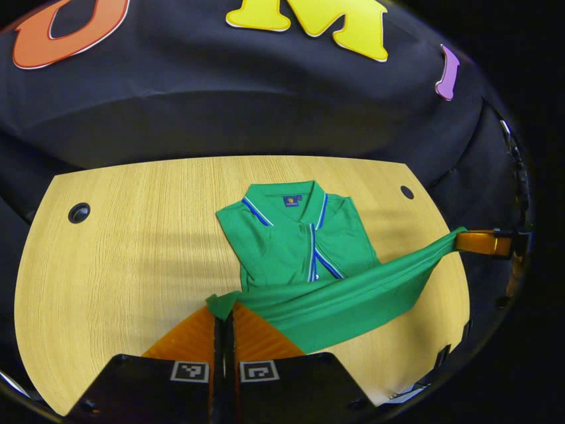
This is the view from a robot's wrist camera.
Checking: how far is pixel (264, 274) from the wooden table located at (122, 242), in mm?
203
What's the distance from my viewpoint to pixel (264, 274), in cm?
24.9
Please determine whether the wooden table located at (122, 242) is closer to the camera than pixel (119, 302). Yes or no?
No
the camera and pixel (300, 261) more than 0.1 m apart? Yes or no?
Yes
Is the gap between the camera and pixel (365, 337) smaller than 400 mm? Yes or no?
Yes
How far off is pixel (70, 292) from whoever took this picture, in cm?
15.7
